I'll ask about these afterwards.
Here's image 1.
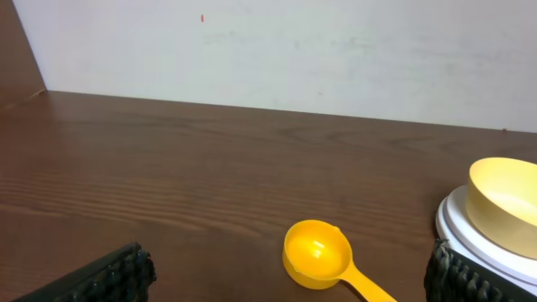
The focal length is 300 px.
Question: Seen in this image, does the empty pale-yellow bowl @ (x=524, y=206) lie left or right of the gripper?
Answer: right

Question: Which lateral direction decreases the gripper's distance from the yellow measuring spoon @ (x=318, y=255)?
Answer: right

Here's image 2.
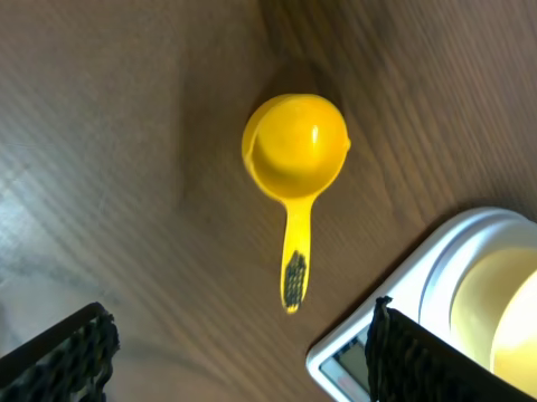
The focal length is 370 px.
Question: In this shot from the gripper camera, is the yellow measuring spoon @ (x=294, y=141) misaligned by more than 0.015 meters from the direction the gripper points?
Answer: yes

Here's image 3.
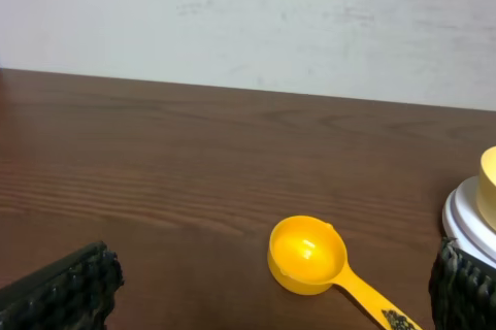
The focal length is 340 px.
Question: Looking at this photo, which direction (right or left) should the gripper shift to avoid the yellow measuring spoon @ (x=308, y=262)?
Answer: left

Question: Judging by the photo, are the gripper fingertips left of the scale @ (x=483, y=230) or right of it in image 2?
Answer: left

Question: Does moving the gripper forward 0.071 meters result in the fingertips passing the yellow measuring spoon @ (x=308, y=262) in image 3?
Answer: no

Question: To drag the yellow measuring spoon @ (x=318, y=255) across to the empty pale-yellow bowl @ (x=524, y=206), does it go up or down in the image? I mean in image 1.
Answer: up

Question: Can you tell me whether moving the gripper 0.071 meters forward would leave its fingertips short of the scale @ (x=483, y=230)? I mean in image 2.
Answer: yes

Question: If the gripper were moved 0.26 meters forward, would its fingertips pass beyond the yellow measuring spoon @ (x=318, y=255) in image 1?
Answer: yes

